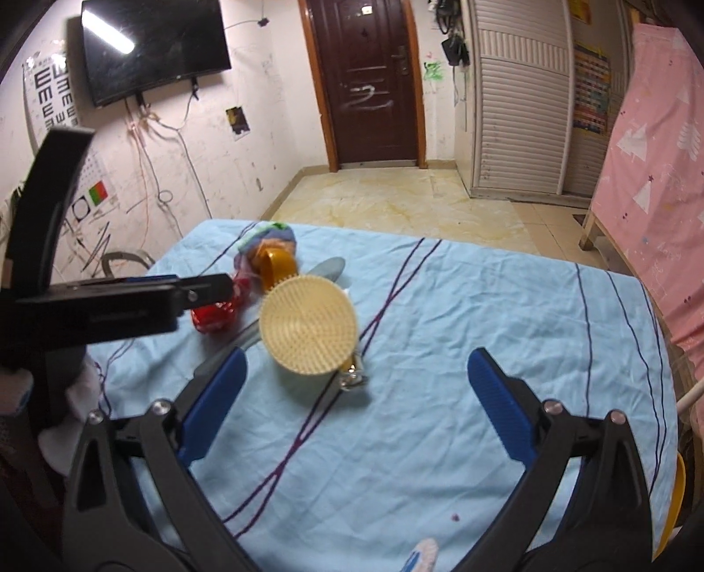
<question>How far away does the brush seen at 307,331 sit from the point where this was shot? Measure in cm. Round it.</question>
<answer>It's roughly 16 centimeters from the lens.</answer>
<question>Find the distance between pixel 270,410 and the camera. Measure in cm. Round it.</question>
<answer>About 15 centimeters from the camera.</answer>
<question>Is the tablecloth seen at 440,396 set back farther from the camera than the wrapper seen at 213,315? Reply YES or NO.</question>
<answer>NO</answer>
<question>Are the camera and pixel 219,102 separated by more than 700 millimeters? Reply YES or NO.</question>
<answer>YES</answer>
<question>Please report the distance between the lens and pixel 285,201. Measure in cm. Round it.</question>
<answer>About 211 centimeters from the camera.</answer>
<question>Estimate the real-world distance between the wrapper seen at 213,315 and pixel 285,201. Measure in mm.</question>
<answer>I get 2089 millimeters.</answer>
